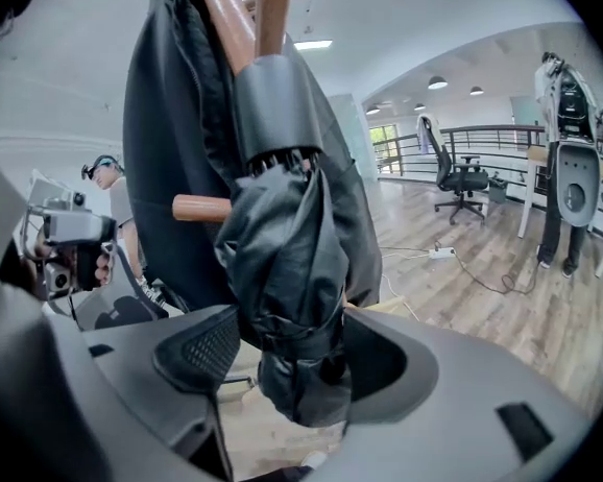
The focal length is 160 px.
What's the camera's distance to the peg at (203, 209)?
Estimated at 4.0 inches.
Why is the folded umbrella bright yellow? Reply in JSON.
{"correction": "The folded umbrella is black, not bright yellow."}
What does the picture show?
A gripper's wide-angle view shows a folded black umbrella close up beside wooden pegs and dark fabric, in a bright room with a wood-look floor, an office chair and people in the background.
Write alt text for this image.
A folded black umbrella hangs in front of a gripper in a bright, open room.
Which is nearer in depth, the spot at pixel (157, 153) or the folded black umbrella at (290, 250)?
That's the folded black umbrella at (290, 250).
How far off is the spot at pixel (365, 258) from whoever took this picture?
It's 8.0 inches away.
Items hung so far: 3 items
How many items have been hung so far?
So far, 3 items have been hung.
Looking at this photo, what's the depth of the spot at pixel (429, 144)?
About 54.8 inches.
